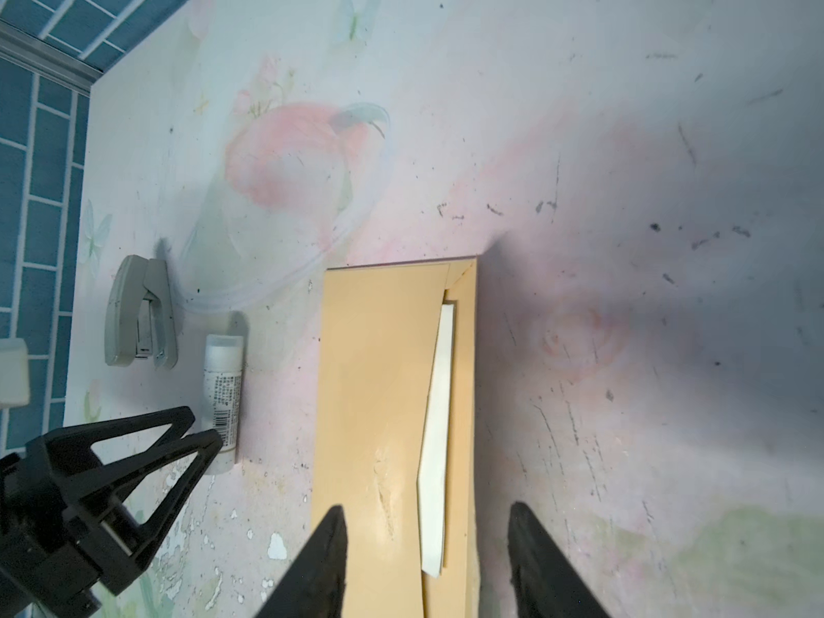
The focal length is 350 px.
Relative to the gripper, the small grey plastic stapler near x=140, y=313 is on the left.
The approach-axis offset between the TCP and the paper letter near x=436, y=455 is 7.4 centimeters.
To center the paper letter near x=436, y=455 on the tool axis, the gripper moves 0.9 centimeters to the right and 5.3 centimeters down.
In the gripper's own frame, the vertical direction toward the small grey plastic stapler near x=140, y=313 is down.
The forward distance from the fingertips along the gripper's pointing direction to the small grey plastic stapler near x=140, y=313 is 23.9 centimeters.
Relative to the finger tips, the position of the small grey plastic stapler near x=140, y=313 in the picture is higher.
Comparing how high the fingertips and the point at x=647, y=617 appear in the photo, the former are higher.
